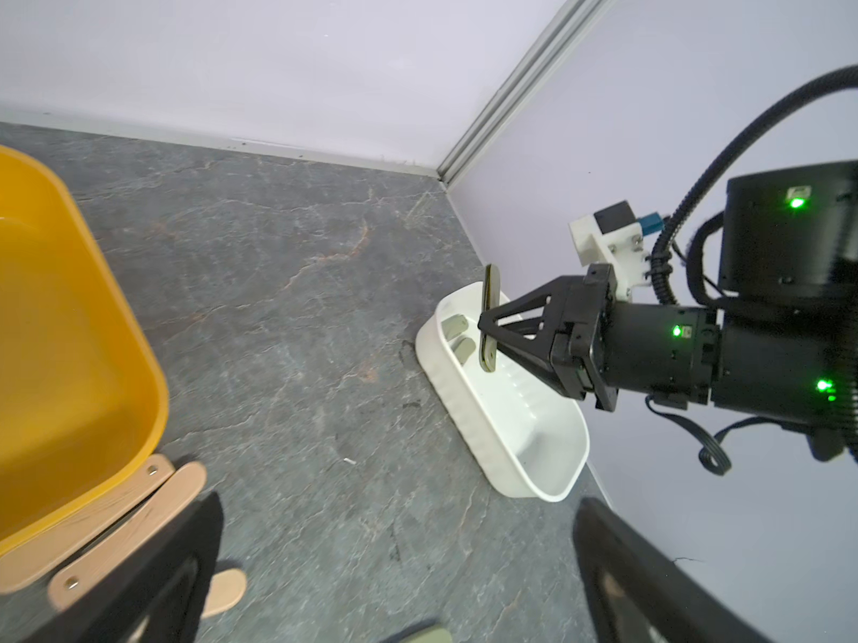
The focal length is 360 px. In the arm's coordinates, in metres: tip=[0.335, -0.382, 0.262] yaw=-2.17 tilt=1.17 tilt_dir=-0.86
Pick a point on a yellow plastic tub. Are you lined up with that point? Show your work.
Yellow plastic tub: at (19, 389)
Going straight down, the gripper lands at: (213, 567)
Error right in the image ≈ -0.152 m
Error up in the image ≈ 0.093 m
Image right, in the arm's axes = (cos(yaw), sin(yaw)) = (cos(-2.17), sin(-2.17)) = (-0.564, -0.826)
Image up, in the arm's axes = (-sin(yaw), cos(yaw)) = (0.826, -0.564)
Move = error right × image right + error up × image up = -0.152 × (-0.564, -0.826) + 0.093 × (0.826, -0.564) = (0.163, 0.073) m
New position = tip + move = (0.335, -0.382) + (0.163, 0.073) = (0.498, -0.309) m
Distance to move = √(0.163² + 0.073²) = 0.179 m
Lined up (within 0.02 m)? 0.179 ≥ 0.02, so no
